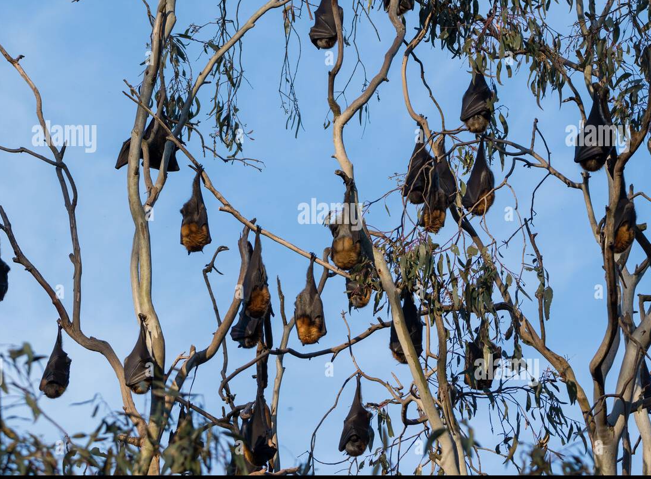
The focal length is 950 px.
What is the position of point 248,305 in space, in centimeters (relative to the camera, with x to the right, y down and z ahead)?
(-64, 54, 784)

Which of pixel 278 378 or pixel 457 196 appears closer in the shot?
pixel 457 196

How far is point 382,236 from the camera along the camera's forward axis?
7584mm

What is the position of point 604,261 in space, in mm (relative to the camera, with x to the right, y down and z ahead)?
(2120, 171, 7173)

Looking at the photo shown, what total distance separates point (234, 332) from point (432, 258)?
6.73 feet

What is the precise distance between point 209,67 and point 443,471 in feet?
12.2

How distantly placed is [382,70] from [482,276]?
180cm

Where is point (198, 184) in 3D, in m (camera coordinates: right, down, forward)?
(-1.17, -0.51, 8.70)

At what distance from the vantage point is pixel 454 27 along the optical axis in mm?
8954

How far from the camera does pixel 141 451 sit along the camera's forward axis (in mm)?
5036

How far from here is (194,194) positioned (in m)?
8.64

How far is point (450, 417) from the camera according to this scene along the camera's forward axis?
6917 millimetres

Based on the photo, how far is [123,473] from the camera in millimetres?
3470

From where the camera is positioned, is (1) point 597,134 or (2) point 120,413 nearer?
(2) point 120,413

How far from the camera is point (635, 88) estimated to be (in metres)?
7.60

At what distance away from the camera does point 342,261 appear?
7.33 meters

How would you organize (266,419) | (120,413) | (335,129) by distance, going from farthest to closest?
(266,419)
(335,129)
(120,413)

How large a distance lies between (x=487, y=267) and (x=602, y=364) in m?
1.51

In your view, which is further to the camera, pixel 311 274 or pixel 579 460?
pixel 311 274

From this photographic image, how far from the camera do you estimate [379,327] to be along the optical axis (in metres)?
7.44

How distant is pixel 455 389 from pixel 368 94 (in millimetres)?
2604

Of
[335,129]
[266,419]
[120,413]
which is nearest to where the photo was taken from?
[120,413]

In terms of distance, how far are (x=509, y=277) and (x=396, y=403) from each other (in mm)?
1518
